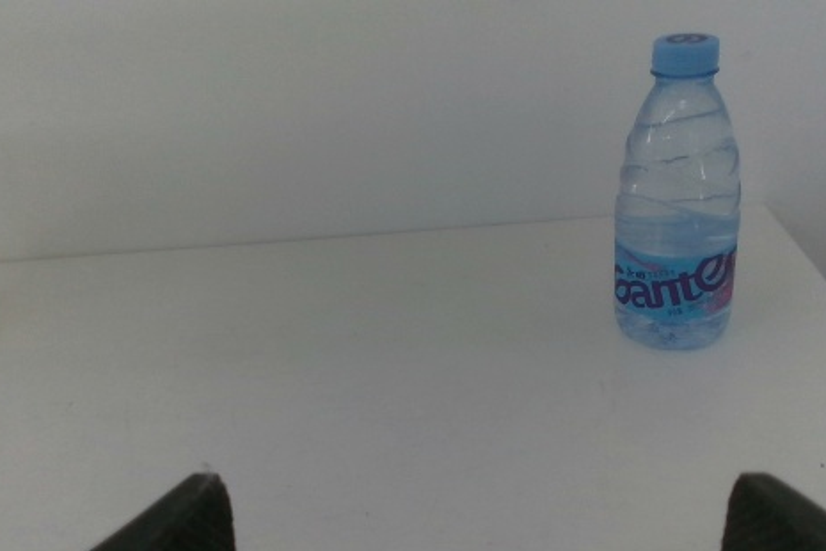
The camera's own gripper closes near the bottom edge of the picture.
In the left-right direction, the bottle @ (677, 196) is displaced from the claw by 12 centimetres to the right.
